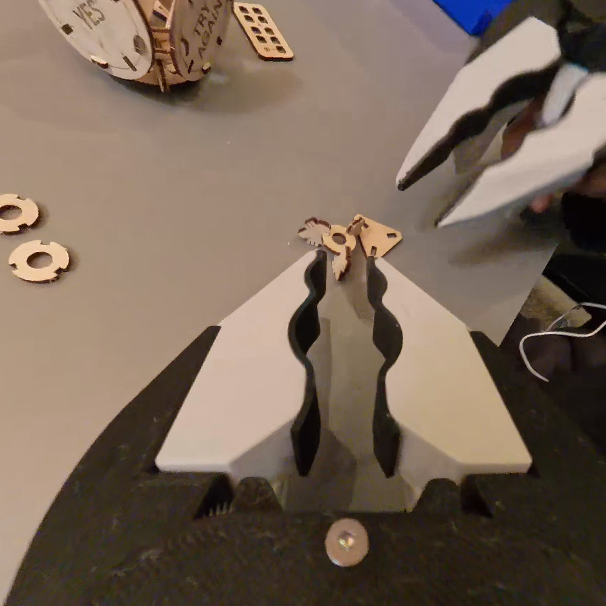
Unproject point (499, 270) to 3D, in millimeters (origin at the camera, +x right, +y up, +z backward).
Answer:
(125, 21, -212)

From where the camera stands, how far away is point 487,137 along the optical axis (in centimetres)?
18.3

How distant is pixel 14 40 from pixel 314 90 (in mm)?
154

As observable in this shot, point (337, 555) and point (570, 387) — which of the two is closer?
point (337, 555)

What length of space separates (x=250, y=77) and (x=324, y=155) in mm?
69

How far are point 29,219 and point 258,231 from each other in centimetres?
8.7

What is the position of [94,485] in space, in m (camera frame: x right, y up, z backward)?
(-0.033, -0.030, -0.067)

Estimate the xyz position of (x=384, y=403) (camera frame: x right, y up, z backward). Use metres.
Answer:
(0.019, -0.022, -0.078)

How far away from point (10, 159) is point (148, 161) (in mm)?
50

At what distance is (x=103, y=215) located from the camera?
168 mm

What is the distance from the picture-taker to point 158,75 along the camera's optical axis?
0.187m

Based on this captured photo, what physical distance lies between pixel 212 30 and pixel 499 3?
286mm

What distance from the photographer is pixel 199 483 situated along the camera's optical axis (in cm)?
6.5

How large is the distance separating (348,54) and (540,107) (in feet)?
0.505

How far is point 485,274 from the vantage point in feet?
0.681

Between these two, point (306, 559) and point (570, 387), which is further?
point (570, 387)

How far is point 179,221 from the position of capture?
0.574 ft

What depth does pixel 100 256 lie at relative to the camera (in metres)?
0.160

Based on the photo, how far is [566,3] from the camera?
14.8cm

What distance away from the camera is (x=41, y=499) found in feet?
0.404
